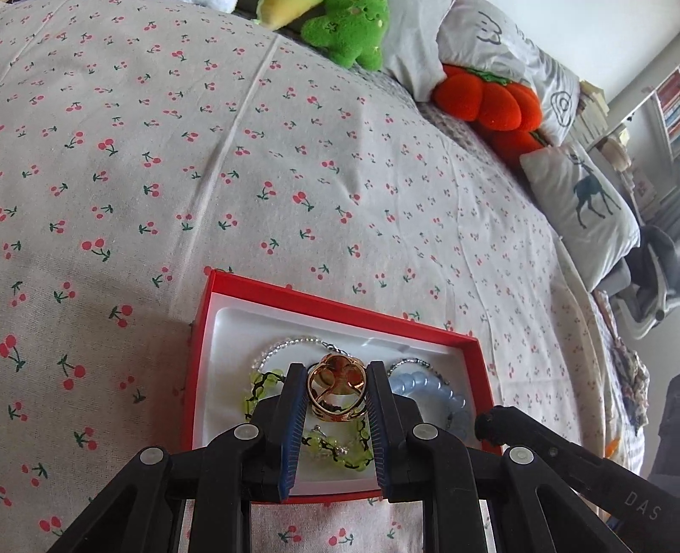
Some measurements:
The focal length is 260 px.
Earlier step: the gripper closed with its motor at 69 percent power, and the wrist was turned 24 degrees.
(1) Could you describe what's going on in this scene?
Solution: A black gripper is holding a gold-coloured ring above an open red-edged box with a white inside, which has beaded jewelry in it. The box sits on a bed covered with a cherry-patterned sheet. Plush toys and pillows are lined up along the far side.
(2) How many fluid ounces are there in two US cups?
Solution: Two US cups hold 16 US fluid ounces.
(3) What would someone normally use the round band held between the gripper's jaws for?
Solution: Wearing on a finger
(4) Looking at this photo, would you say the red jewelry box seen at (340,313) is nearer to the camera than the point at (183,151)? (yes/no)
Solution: Yes.
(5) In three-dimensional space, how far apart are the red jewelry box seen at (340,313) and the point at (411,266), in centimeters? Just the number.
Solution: 13.5
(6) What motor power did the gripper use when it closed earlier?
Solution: 69 percent
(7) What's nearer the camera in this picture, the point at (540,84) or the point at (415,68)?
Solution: point at (415,68)
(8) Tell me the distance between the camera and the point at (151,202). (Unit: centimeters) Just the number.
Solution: 16.8
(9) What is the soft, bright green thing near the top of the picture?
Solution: It is a green plush toy.
